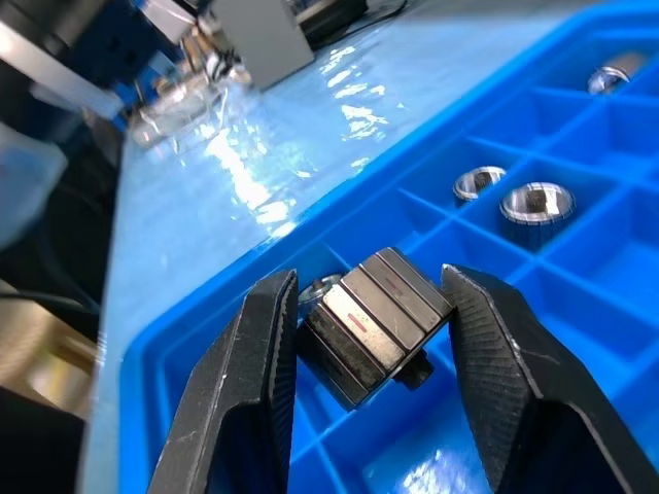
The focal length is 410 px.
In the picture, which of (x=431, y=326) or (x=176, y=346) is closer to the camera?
(x=431, y=326)

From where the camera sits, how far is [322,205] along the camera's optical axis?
0.213 m

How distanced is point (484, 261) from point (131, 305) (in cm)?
28.5

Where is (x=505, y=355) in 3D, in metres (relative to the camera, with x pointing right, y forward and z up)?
(0.031, 0.068, -0.019)

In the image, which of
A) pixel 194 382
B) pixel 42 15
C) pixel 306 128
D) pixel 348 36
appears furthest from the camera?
pixel 348 36

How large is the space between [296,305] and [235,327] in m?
0.022

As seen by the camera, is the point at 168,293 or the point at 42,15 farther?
the point at 168,293

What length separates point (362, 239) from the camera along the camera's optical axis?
0.732 feet

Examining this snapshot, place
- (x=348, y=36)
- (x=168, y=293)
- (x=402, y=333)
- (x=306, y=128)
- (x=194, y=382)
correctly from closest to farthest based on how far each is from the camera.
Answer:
(x=194, y=382) → (x=402, y=333) → (x=168, y=293) → (x=306, y=128) → (x=348, y=36)

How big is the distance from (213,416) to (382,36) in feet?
2.090

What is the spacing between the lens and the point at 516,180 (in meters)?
0.196

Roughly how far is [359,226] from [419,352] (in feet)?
0.437

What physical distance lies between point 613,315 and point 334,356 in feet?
0.353

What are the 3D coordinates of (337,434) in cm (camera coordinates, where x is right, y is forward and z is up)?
(0.6, 14.1, -6.6)

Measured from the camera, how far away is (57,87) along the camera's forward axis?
0.176 meters

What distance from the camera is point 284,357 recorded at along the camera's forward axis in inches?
2.93

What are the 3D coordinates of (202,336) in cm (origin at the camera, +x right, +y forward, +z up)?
(-6.0, 20.6, -4.6)

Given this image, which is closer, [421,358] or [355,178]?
[421,358]

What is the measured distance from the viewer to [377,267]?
9.8 centimetres

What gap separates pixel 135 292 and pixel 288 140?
0.760 feet

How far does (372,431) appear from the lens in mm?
148

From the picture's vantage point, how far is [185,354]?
0.204 m

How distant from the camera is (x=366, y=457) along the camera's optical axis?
151 millimetres
